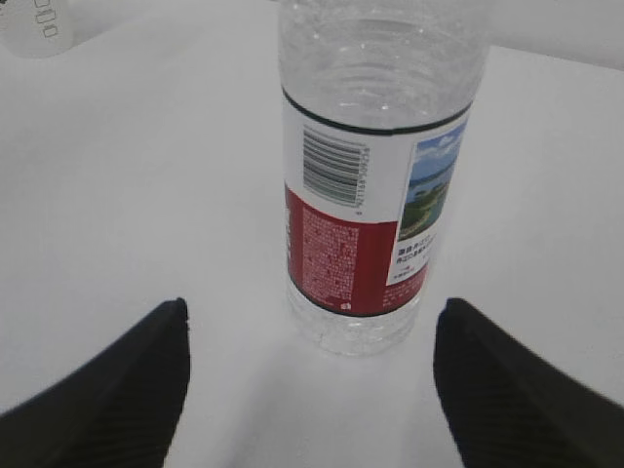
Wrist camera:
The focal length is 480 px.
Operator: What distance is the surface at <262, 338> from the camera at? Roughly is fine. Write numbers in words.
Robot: Twenty-four centimetres.
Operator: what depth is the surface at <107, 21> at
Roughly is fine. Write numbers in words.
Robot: Fifty-one centimetres.
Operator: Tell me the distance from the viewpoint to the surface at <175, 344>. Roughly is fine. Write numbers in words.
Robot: Ten centimetres.
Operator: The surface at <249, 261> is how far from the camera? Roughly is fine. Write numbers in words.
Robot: Twenty-seven centimetres.
